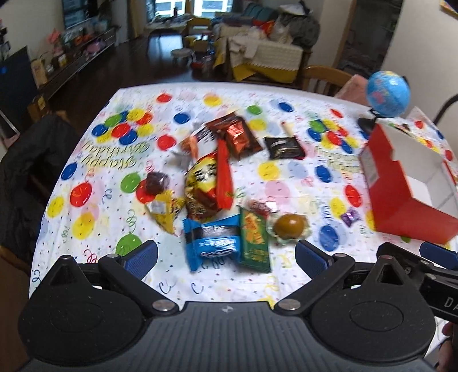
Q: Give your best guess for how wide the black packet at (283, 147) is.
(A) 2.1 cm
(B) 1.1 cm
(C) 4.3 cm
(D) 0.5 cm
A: C
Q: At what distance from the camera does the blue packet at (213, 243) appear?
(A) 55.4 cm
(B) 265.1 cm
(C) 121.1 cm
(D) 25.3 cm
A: D
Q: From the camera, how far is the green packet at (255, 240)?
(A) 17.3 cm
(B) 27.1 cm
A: B
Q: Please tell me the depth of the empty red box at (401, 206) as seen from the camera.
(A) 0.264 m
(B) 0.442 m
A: A
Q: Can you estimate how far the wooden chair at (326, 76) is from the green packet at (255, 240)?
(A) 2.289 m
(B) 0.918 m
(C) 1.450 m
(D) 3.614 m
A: B
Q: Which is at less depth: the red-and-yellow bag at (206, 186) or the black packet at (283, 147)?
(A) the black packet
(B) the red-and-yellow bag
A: B
